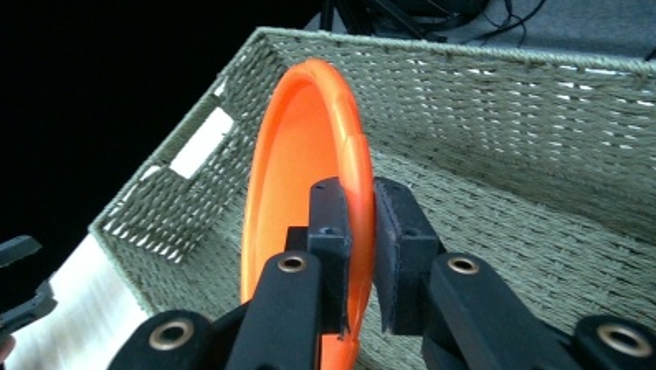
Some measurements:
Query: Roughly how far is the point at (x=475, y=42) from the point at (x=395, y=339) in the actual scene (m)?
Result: 1.435 m
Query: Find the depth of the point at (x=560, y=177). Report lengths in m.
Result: 0.283 m
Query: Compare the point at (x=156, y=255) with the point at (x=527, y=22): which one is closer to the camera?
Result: the point at (x=156, y=255)
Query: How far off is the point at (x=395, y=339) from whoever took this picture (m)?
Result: 0.276 m
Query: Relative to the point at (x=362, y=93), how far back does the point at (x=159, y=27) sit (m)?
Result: 0.649 m
